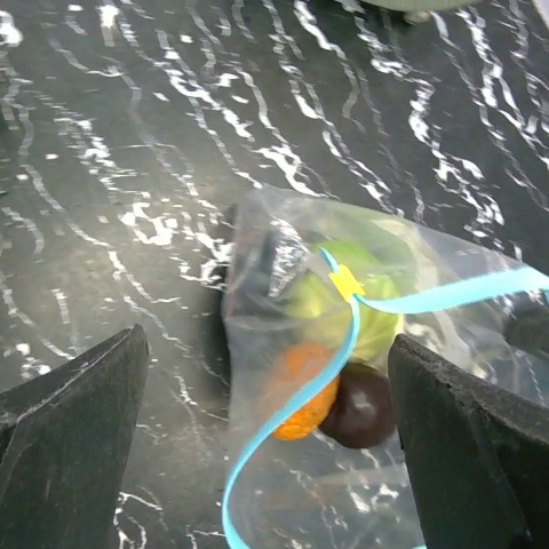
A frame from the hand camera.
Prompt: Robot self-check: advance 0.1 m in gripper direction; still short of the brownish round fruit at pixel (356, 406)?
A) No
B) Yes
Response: A

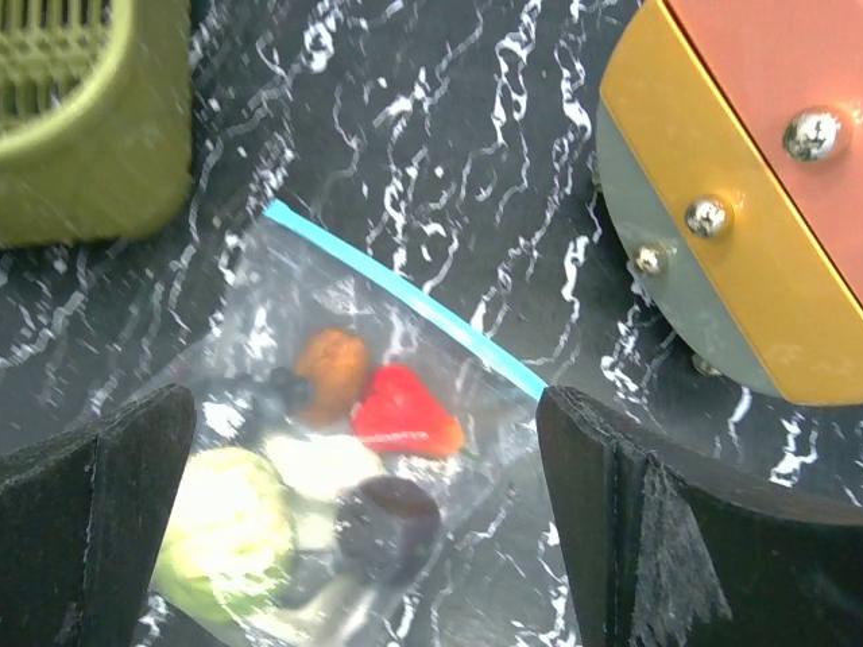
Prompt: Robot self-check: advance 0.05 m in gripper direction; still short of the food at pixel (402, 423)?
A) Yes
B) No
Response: A

